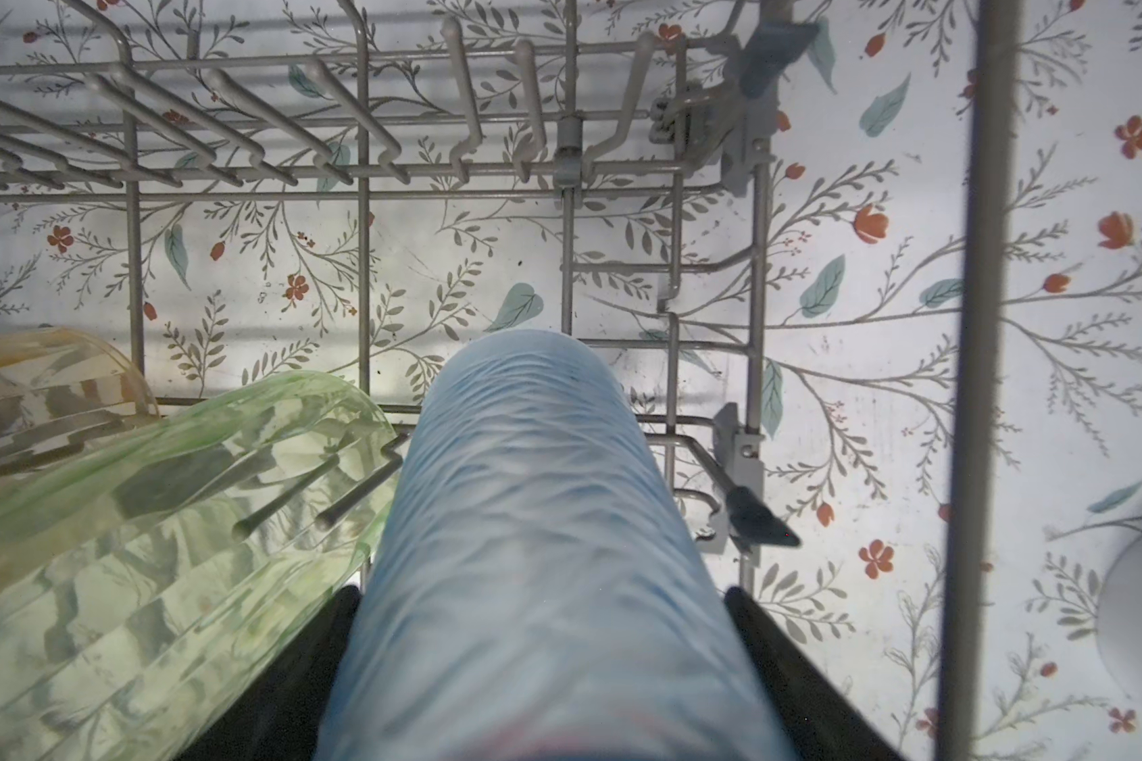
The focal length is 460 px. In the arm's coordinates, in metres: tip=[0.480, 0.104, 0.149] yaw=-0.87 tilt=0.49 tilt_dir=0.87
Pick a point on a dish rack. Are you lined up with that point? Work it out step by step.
Dish rack: pixel (736, 130)
Where the gripper would land: (563, 461)
Error right in the picture: about 0.056 m
Error up in the picture: about 0.115 m
Picture right, in the arm's axes = (cos(yaw), sin(yaw)) = (cos(-0.87), sin(-0.87)) = (0.645, -0.764)
Picture up, in the arm's axes = (-sin(yaw), cos(yaw)) = (0.764, 0.645)
Move = error right * picture right + error up * picture up = 0.056 * (0.645, -0.764) + 0.115 * (0.764, 0.645) = (0.124, 0.031) m
Target = tip + move = (0.480, 0.104) + (0.124, 0.031) = (0.604, 0.135) m
Length of the move = sqrt(0.124^2 + 0.031^2) = 0.128 m
Lined up (within 0.02 m)? 0.128 >= 0.02, so no
